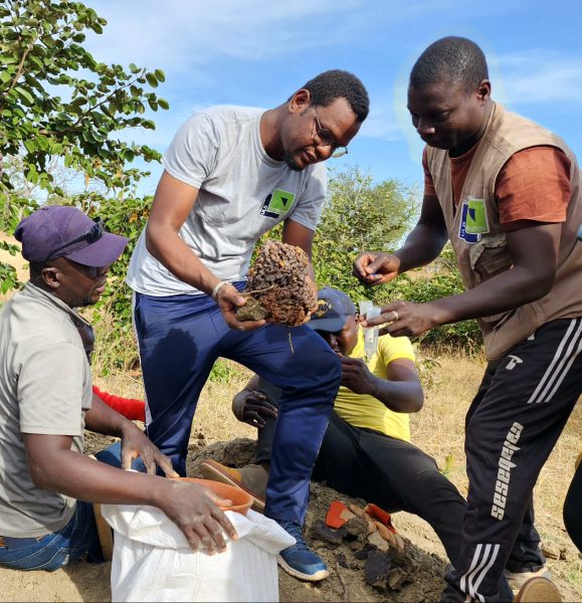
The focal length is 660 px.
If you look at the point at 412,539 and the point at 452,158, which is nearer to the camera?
the point at 452,158

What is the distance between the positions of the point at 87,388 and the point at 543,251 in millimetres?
1793

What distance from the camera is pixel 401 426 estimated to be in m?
3.75

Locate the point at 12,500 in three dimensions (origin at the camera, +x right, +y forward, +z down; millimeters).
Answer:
(-1049, 2473, 752)

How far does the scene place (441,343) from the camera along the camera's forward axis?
1216 cm

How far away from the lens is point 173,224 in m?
3.00

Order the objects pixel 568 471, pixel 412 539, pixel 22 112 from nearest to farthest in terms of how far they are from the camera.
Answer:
1. pixel 412 539
2. pixel 22 112
3. pixel 568 471

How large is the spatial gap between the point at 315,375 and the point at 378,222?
9621 mm

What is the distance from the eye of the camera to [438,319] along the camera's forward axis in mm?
2543

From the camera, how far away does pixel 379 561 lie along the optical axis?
298 cm

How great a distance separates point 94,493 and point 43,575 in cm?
80

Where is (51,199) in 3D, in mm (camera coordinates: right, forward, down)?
(-2965, 8133, -1264)

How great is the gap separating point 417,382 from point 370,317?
104cm

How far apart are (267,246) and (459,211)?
84 centimetres

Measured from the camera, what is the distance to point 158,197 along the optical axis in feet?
9.93

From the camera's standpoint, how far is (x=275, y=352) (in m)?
3.06

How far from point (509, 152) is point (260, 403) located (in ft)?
6.57

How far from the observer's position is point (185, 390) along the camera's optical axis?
128 inches

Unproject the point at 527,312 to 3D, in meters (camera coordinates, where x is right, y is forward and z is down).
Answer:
(0.93, 2.58, 0.04)

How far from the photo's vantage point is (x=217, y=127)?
314cm

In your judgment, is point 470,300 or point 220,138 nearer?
point 470,300

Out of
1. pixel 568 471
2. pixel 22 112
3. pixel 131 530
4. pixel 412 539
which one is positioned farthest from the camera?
pixel 568 471
